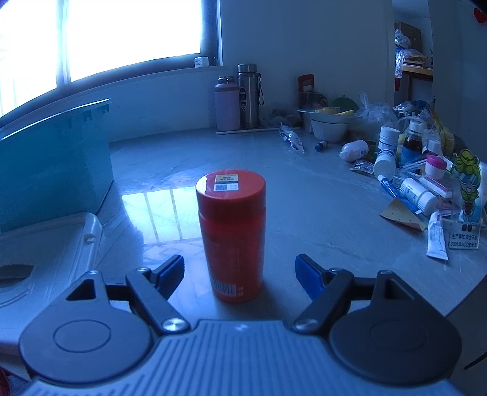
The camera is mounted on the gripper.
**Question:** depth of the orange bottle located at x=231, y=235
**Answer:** The camera is 14.8 cm from the orange bottle located at x=231, y=235.

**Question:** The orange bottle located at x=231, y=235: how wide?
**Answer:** 4.6 cm wide.

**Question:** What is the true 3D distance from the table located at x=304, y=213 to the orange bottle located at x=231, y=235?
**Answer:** Close to 18.5 cm.

